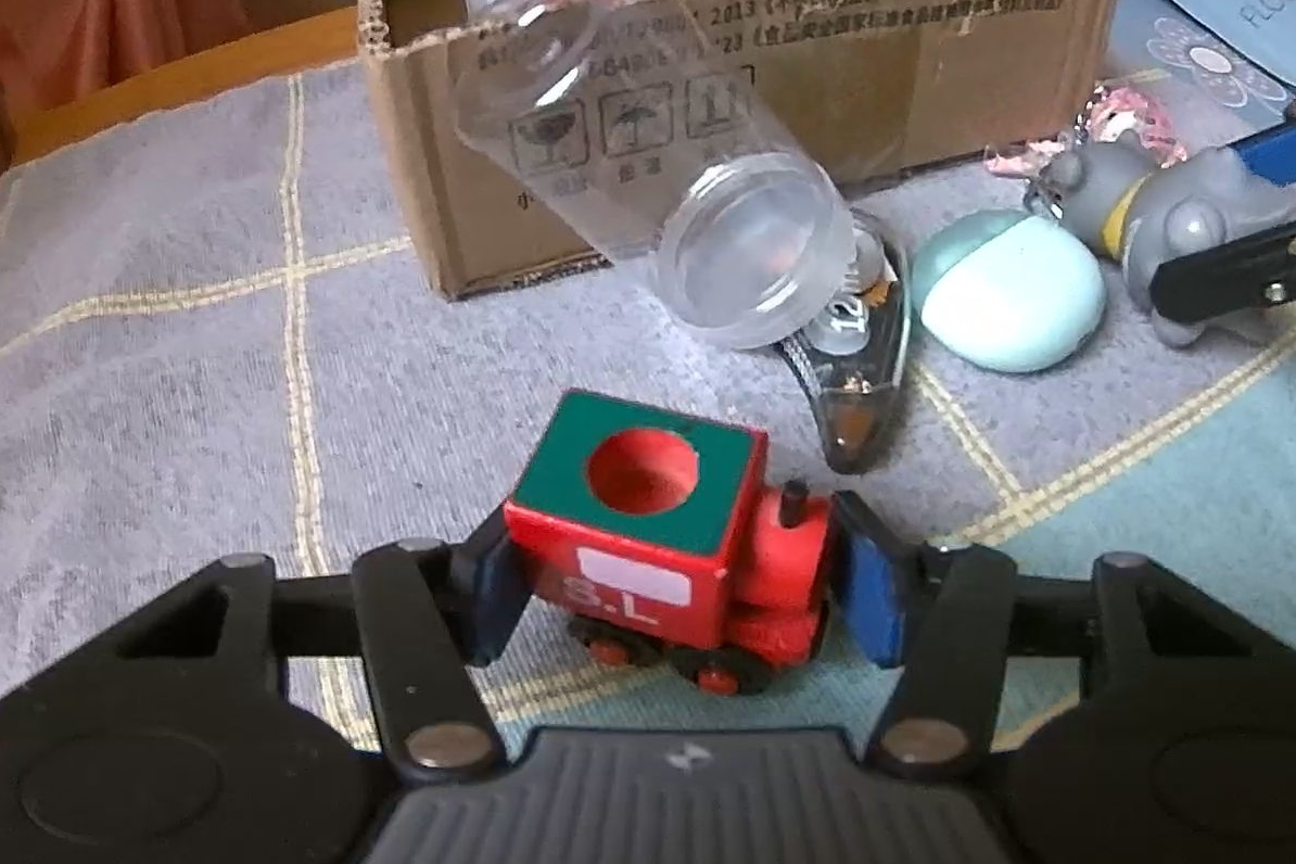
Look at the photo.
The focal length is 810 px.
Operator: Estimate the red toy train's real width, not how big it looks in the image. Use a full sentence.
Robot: The physical width of the red toy train comes out to 50 mm.
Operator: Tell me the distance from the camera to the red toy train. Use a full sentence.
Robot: Judging by eye, the red toy train is 115 mm from the camera.
